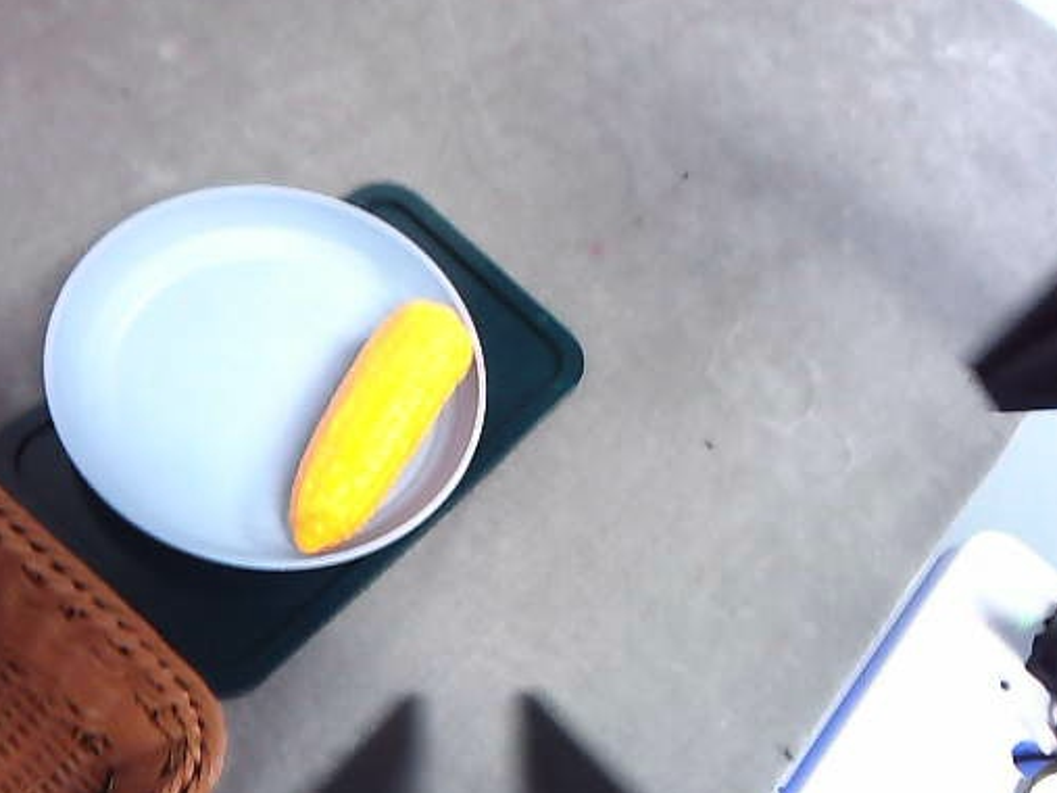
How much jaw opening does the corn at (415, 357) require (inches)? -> 1.8 in
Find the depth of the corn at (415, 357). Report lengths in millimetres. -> 450 mm
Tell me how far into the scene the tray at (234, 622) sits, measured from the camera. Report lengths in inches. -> 16.6 in
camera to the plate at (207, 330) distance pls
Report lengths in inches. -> 18.8 in
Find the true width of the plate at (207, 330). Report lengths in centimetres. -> 20.1 cm
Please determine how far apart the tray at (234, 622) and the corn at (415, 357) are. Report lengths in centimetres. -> 14.8 cm
